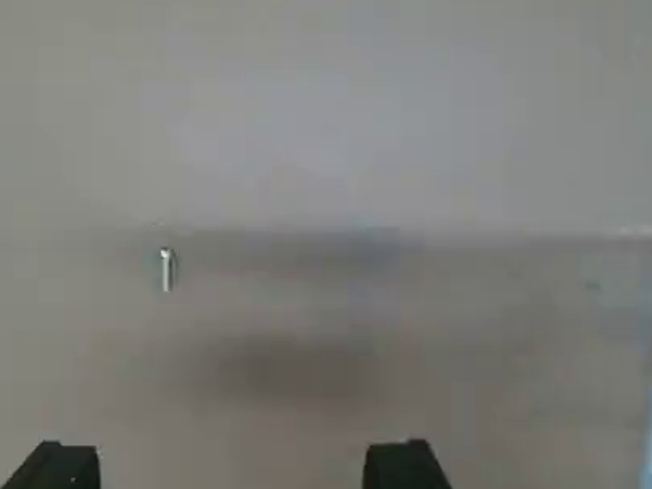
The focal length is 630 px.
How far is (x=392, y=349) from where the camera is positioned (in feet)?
1.375

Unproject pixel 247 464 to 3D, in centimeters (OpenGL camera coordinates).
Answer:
(-5.4, -15.1, -42.1)

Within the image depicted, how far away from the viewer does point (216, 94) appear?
39.9cm

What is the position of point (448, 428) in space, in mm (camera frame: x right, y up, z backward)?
(82, -125, -425)

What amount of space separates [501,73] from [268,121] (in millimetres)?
151

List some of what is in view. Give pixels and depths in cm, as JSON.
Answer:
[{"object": "screw", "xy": [168, 269], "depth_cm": 40.8}]

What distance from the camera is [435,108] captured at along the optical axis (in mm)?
407

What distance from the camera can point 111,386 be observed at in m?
0.413

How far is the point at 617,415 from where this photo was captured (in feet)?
1.408

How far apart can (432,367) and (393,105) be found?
17.4cm

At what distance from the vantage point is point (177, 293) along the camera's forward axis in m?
0.409

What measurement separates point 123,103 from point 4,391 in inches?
8.42

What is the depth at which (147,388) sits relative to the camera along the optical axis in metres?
0.414

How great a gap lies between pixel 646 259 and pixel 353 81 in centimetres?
22.3

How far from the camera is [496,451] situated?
1.404 feet
